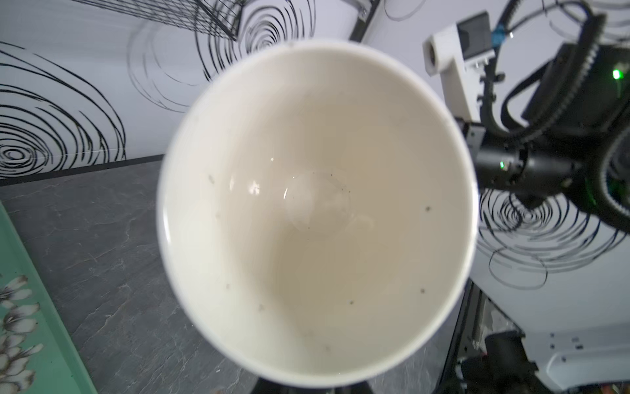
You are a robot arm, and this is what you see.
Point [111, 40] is 20 cm above the table.
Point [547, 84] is 42 cm above the table.
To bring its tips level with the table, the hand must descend 31 cm.
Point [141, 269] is 0 cm above the table.
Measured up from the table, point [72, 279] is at 0 cm.
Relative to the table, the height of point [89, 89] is 12 cm.
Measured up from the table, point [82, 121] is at 7 cm.
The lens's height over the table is 40 cm.
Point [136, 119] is 7 cm above the table.
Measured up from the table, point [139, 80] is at 14 cm.
